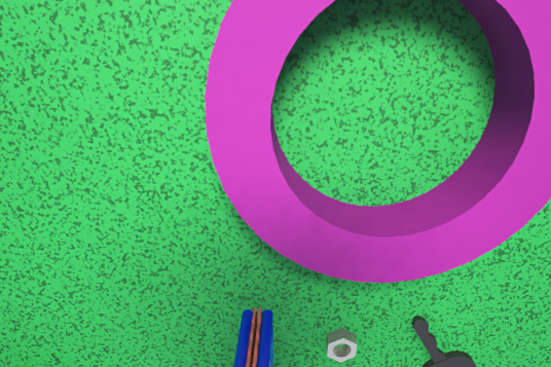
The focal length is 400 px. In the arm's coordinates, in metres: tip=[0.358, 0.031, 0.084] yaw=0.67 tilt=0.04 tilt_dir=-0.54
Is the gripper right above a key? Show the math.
Key: pixel (445, 366)
Going straight down, the gripper lands at: (262, 282)
Error right in the image ≈ 0.085 m
Error up in the image ≈ -0.046 m
Image right, in the arm's axes = (cos(yaw), sin(yaw)) = (cos(0.67), sin(0.67)) = (0.784, 0.621)
Image up, in the arm's axes = (-sin(yaw), cos(yaw)) = (-0.621, 0.784)
Move = error right * image right + error up * image up = 0.085 * (0.784, 0.621) + (-0.046) * (-0.621, 0.784) = (0.095, 0.017) m
Target = tip + move = (0.358, 0.031) + (0.095, 0.017) = (0.453, 0.048) m
Length of the move = sqrt(0.095^2 + 0.017^2) = 0.097 m
Lined up (within 0.02 m)? 0.097 >= 0.02, so no
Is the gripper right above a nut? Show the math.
Nut: pixel (342, 350)
Going straight down, the gripper lands at: (262, 282)
Error right in the image ≈ 0.035 m
Error up in the image ≈ -0.036 m
Image right, in the arm's axes = (cos(yaw), sin(yaw)) = (cos(0.67), sin(0.67)) = (0.784, 0.621)
Image up, in the arm's axes = (-sin(yaw), cos(yaw)) = (-0.621, 0.784)
Move = error right * image right + error up * image up = 0.035 * (0.784, 0.621) + (-0.036) * (-0.621, 0.784) = (0.050, -0.006) m
Target = tip + move = (0.358, 0.031) + (0.050, -0.006) = (0.408, 0.025) m
Length of the move = sqrt(0.050^2 + (-0.006)^2) = 0.050 m
Lined up (within 0.02 m)? 0.050 >= 0.02, so no
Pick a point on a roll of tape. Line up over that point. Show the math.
Roll of tape: pixel (486, 188)
Going straight down, the gripper lands at: (262, 282)
Error right in the image ≈ 0.073 m
Error up in the image ≈ 0.053 m
Image right, in the arm's axes = (cos(yaw), sin(yaw)) = (cos(0.67), sin(0.67)) = (0.784, 0.621)
Image up, in the arm's axes = (-sin(yaw), cos(yaw)) = (-0.621, 0.784)
Move = error right * image right + error up * image up = 0.073 * (0.784, 0.621) + 0.053 * (-0.621, 0.784) = (0.024, 0.087) m
Target = tip + move = (0.358, 0.031) + (0.024, 0.087) = (0.382, 0.118) m
Length of the move = sqrt(0.024^2 + 0.087^2) = 0.090 m
Lined up before the move (within 0.02 m)? 0.090 >= 0.02, so no
